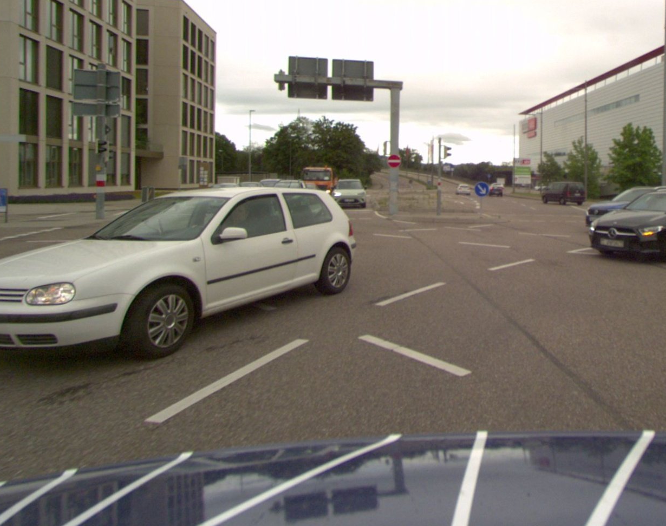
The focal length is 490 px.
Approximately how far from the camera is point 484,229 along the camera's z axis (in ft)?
53.7

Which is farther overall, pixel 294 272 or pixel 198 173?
pixel 198 173

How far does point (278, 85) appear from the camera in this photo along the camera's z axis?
2164 cm

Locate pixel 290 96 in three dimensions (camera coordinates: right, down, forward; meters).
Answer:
(-1.66, -7.20, 21.95)

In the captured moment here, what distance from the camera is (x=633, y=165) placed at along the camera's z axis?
42.5 m

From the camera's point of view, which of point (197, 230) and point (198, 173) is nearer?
point (197, 230)

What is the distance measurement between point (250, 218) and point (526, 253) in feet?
22.6

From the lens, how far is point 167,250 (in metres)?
5.30

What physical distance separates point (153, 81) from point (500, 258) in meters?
63.5

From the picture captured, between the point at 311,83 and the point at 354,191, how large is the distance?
7877 mm

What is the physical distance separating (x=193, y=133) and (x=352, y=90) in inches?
2093

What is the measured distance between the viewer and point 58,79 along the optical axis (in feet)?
137

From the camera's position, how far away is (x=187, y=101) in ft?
219

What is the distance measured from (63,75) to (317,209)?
139 ft

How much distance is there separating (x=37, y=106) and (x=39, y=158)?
362 centimetres

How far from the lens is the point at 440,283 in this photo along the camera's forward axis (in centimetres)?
794

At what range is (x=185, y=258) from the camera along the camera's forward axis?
5338 mm

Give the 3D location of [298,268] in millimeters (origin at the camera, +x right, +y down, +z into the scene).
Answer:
(-317, 47, 6296)

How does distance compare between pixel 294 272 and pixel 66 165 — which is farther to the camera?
pixel 66 165

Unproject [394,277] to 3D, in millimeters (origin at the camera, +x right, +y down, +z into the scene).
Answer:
(1105, 261, 8532)

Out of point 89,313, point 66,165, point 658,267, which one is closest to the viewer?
point 89,313

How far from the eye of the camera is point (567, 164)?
55.5 metres

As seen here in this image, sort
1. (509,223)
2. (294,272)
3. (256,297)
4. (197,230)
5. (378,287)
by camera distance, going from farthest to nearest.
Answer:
1. (509,223)
2. (378,287)
3. (197,230)
4. (294,272)
5. (256,297)
